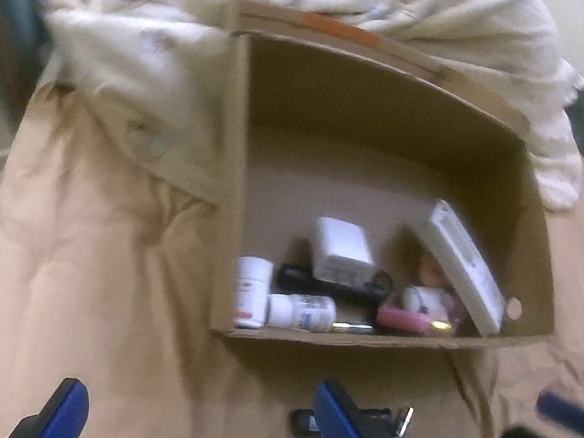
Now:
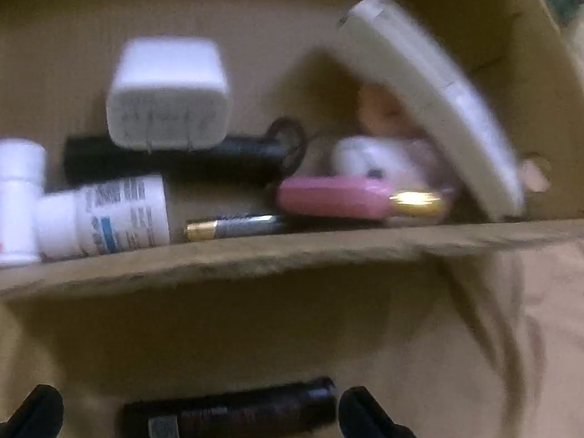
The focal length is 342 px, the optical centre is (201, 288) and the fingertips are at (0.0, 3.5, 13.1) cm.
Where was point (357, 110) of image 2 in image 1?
[419, 268]
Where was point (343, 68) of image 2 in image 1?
[416, 240]
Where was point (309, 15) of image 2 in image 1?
[404, 200]
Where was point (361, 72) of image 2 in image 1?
[425, 247]
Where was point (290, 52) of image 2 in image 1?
[390, 224]
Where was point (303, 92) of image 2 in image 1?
[393, 253]
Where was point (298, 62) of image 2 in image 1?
[393, 233]
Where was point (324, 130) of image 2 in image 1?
[401, 279]
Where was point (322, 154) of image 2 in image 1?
[397, 294]
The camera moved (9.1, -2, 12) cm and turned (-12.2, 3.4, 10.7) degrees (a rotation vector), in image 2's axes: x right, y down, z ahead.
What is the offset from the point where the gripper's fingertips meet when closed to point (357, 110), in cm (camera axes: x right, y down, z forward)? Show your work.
Same point in image 1: (419, 268)
Lens distortion: too large to triangulate
Depth ≈ 14.2 cm
Right of the camera ≈ 7.9 cm
Down from the camera ≈ -9.0 cm
Offset = (right, down, depth) - fingertips = (7.9, -9.0, 14.2) - (0.0, 3.5, 13.1) = (7.9, -12.5, 1.1) cm
Between the fingers? no
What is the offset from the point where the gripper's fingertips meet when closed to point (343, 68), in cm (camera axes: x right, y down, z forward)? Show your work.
Same point in image 1: (416, 240)
Lens distortion: too large to triangulate
Depth ≈ 14.0 cm
Right of the camera ≈ 7.4 cm
Down from the camera ≈ -11.5 cm
Offset = (right, down, depth) - fingertips = (7.4, -11.5, 14.0) - (0.0, 3.5, 13.1) = (7.4, -15.0, 0.9) cm
Between the fingers? no
